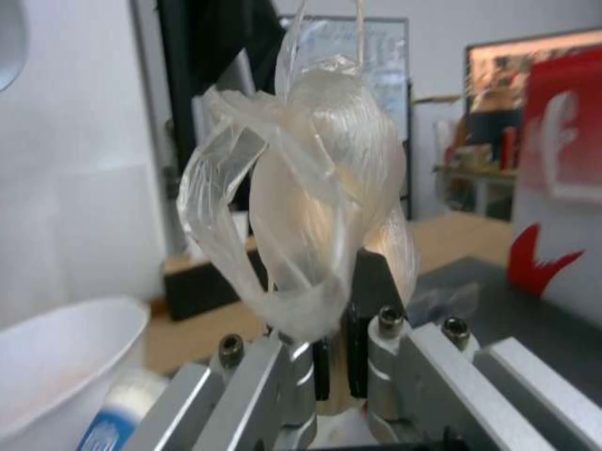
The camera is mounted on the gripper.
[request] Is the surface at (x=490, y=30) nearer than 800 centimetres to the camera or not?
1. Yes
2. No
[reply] 1.
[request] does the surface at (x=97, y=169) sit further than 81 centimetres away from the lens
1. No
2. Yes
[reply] 1.
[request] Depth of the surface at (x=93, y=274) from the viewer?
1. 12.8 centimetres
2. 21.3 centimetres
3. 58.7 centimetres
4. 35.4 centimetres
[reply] 3.
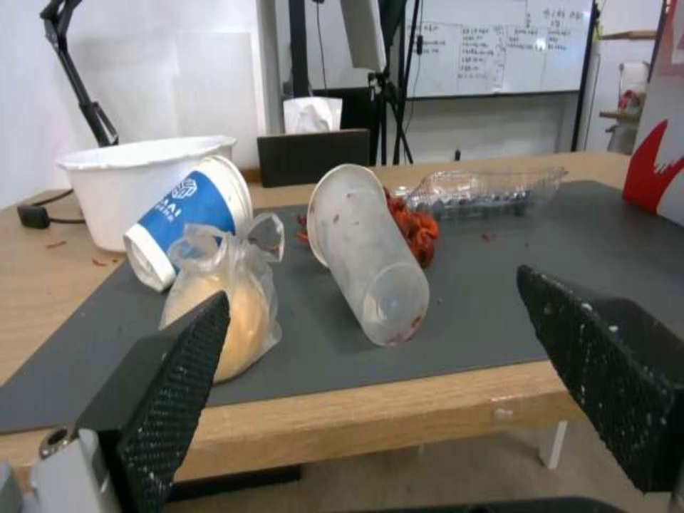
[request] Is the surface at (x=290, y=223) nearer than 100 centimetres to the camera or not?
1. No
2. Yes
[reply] 2.
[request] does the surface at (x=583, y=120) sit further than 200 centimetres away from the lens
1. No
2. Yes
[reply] 2.
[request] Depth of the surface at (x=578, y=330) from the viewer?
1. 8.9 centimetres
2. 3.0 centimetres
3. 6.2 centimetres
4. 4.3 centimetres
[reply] 1.
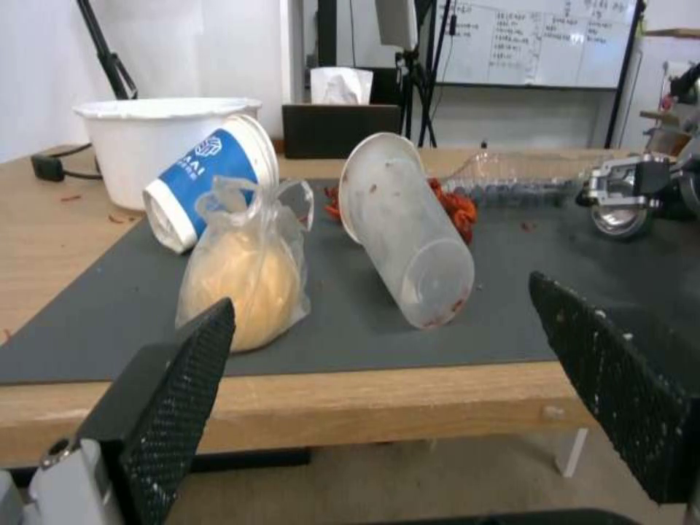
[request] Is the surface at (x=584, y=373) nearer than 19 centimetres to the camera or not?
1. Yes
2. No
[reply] 1.
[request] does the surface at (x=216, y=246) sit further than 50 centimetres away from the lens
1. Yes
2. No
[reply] 2.
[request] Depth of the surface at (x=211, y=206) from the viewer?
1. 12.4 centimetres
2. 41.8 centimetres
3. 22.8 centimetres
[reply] 3.
